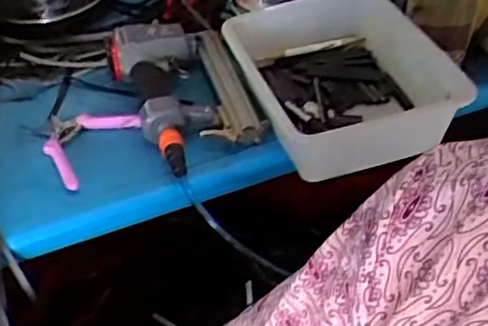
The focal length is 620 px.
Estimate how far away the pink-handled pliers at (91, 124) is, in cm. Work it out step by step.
Edges: (138, 114), (65, 188)
Actual size parallel to the image plane ≈ 12.8 cm
Apparent size = √((138 - 65)² + (188 - 114)²) = 104 px
Depth = focal length · actual size / apparent size = 620 · 12.8 / 104 = 76.3 cm
